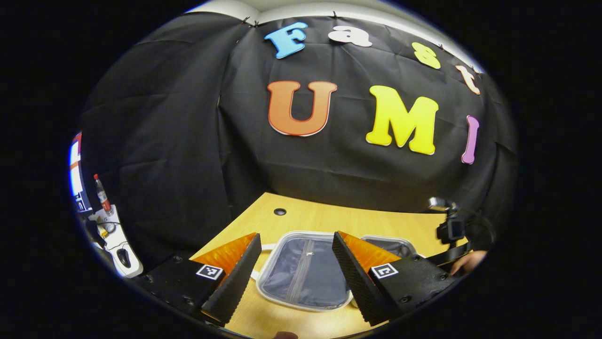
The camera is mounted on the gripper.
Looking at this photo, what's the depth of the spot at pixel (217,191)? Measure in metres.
Measured from the camera, the spot at pixel (217,191) is 0.667m away.
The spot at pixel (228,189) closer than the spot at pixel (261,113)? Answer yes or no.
no
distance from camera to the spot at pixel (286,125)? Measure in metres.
The z-distance from the camera to the spot at pixel (286,125) is 0.615m.
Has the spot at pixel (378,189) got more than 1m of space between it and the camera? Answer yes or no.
no
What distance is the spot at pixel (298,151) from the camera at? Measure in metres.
The scene depth at the spot at pixel (298,151) is 0.632m.
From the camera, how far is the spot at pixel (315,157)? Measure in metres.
The distance between the camera and the spot at pixel (315,157) comes out to 0.623m.
